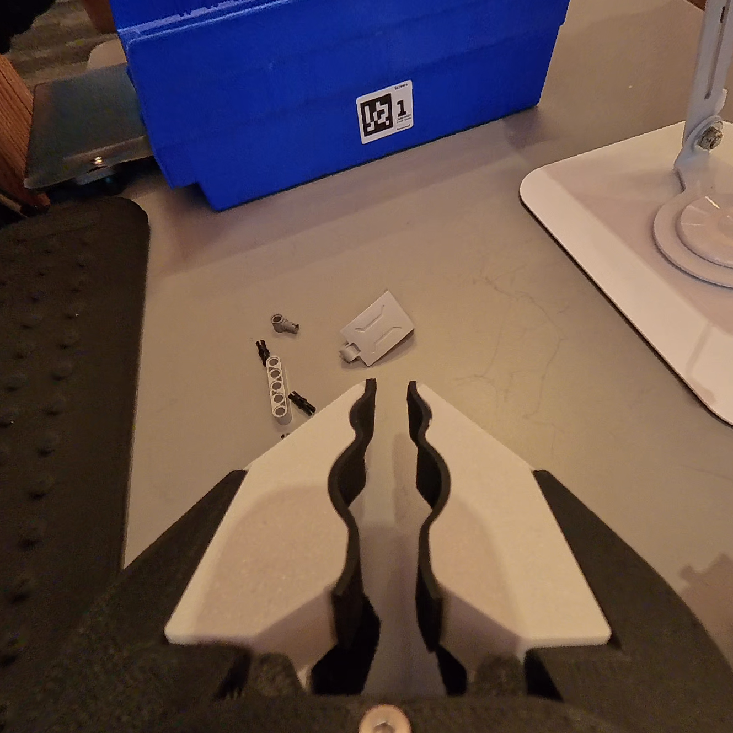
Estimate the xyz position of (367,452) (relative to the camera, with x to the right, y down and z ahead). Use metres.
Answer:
(0.001, 0.043, 0.210)

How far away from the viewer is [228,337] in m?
0.27

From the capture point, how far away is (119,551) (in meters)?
0.19

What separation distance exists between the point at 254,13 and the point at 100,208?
0.16 metres

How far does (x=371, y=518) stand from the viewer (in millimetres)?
189

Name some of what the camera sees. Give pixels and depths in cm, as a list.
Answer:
- blue bin (336, 70): 29.8 cm
- small grey connector (285, 323): 25.9 cm
- grey counter (520, 327): 24.4 cm
- grey holed beam (277, 385): 23.5 cm

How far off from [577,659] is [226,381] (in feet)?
0.72

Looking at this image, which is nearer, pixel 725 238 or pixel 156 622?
pixel 156 622

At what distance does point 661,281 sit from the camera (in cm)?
24.6

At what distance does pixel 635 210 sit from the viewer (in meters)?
0.28

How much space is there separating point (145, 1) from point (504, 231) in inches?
13.70

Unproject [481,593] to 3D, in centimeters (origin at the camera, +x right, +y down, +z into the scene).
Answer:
(1.8, 3.6, 6.4)

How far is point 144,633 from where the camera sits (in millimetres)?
60

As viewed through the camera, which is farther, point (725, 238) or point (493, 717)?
point (725, 238)

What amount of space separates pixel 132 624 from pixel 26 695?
14.3 centimetres

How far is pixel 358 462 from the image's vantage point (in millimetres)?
103

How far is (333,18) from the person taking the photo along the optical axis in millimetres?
276

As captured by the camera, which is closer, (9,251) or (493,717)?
(493,717)
